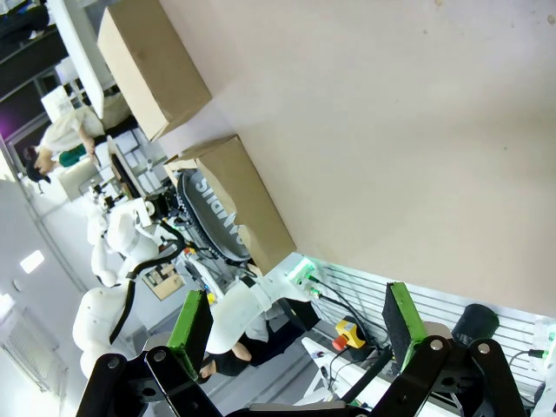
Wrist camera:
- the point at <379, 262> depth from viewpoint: 41.2 centimeters
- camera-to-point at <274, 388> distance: 426.4 centimeters
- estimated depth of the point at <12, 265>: 296.0 centimeters
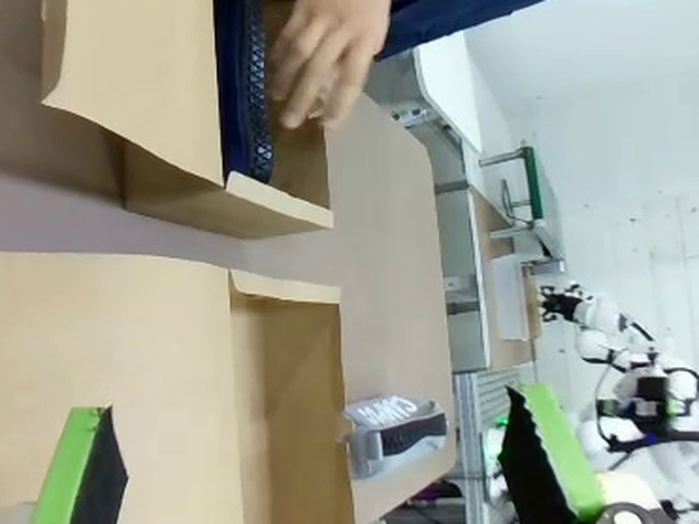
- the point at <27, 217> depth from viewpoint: 38.1 centimeters
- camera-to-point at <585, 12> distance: 285.2 centimeters
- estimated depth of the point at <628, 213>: 344.8 centimeters
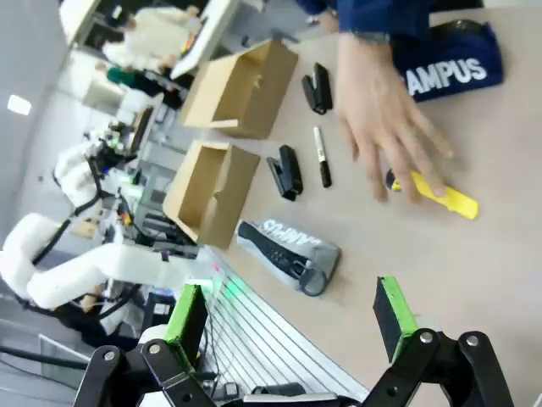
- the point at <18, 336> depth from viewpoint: 342.6 centimeters
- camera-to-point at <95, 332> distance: 244.6 centimeters
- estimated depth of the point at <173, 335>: 10.5 centimeters
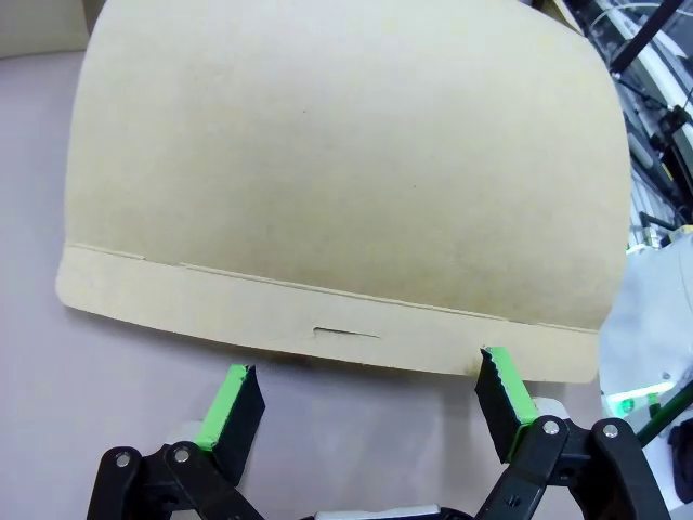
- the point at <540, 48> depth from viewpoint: 14.3 centimeters
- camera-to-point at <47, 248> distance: 14.4 centimeters
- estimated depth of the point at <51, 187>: 15.4 centimeters
